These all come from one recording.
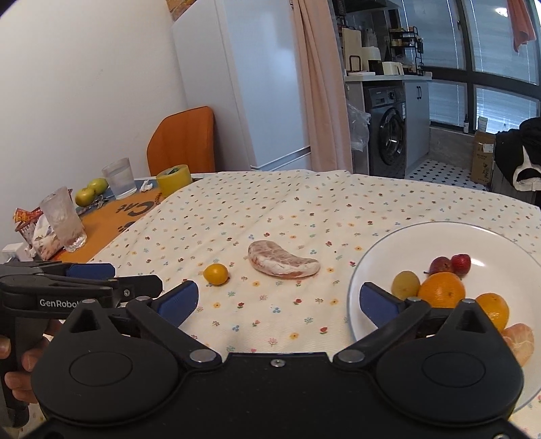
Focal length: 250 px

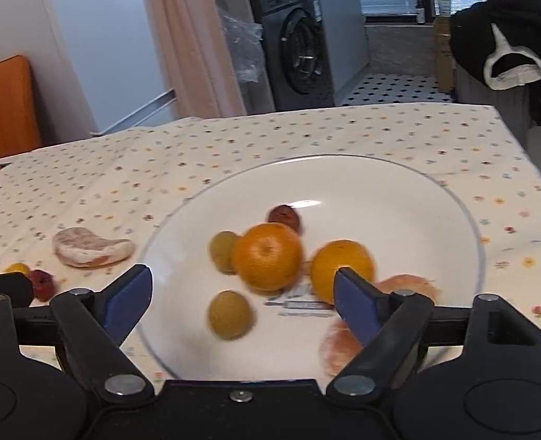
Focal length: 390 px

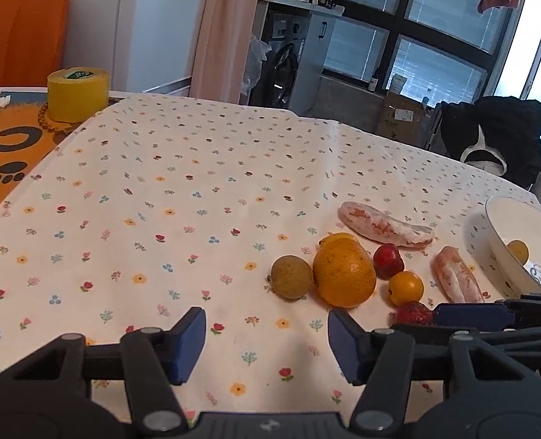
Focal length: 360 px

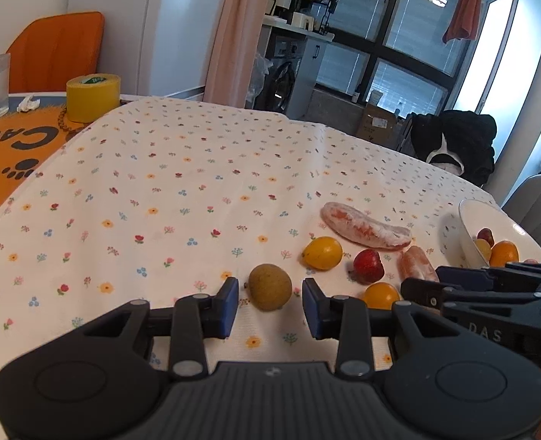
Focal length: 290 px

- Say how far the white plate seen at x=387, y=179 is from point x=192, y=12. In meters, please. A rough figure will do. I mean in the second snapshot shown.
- 1.11 m
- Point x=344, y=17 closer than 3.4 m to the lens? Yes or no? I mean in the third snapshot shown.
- Yes
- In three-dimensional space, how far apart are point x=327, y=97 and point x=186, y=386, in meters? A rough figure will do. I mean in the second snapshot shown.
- 2.16 m
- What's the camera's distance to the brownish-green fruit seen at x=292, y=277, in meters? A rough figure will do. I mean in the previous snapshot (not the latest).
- 0.22 m
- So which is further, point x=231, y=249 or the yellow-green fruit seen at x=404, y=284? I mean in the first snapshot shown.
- Point x=231, y=249
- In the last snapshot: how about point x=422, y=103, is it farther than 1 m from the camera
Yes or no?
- Yes
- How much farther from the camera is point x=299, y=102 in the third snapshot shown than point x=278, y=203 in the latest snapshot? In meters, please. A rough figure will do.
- 2.15 m
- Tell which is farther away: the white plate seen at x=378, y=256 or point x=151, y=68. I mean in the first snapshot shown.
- Point x=151, y=68
